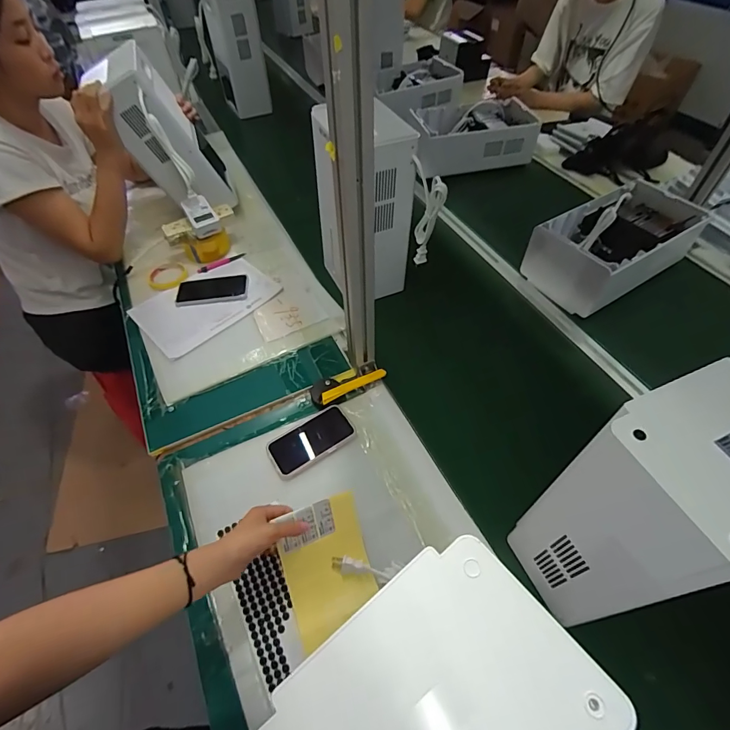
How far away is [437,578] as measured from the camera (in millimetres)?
283

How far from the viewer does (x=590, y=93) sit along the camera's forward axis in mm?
1478

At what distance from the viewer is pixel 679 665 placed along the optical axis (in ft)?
1.712

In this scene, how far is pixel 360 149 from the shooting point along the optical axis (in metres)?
0.475

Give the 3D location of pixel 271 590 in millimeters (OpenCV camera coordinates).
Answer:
(-135, 325, 592)

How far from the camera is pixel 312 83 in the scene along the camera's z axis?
191.9 centimetres

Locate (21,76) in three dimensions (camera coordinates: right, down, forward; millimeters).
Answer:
(-725, -610, 867)

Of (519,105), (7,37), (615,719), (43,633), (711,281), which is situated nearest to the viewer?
(615,719)

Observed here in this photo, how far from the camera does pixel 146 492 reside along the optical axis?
1.486m

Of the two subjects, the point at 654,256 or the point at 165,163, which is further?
the point at 165,163

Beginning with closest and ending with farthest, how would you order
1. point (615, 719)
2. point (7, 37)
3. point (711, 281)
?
point (615, 719)
point (7, 37)
point (711, 281)

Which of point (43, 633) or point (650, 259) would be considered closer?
point (43, 633)

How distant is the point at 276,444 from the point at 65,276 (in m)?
0.776

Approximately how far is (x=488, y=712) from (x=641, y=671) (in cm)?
45.3

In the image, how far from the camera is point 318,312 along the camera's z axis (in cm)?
90.3

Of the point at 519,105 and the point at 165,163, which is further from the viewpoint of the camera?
the point at 519,105

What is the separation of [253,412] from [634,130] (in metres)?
1.385

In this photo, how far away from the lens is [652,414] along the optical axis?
14.26 inches

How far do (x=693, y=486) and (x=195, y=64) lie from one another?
1.683m

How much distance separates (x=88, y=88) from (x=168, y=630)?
1.571 m

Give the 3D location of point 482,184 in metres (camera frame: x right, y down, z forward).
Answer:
(0.377, -0.578, 1.316)

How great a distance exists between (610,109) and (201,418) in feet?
6.077

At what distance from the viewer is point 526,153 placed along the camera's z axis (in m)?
1.246
